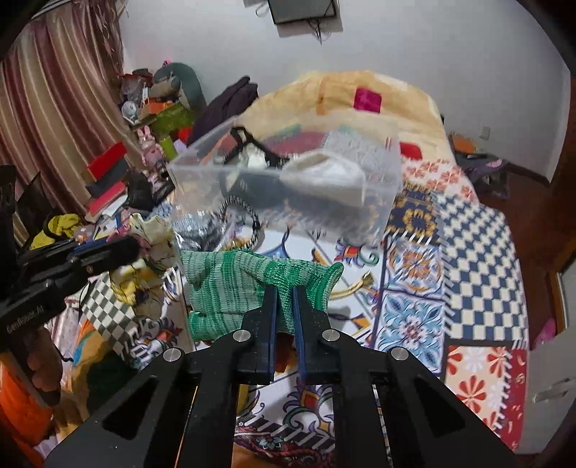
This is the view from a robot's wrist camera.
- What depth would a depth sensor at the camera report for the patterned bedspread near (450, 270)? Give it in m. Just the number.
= 0.176
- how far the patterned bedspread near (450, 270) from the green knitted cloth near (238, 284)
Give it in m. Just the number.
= 0.202
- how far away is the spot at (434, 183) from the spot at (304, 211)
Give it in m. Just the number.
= 0.302
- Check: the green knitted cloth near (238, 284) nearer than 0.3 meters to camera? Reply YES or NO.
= YES
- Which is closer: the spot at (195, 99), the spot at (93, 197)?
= spot at (93, 197)
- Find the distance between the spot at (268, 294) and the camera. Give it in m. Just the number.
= 0.111
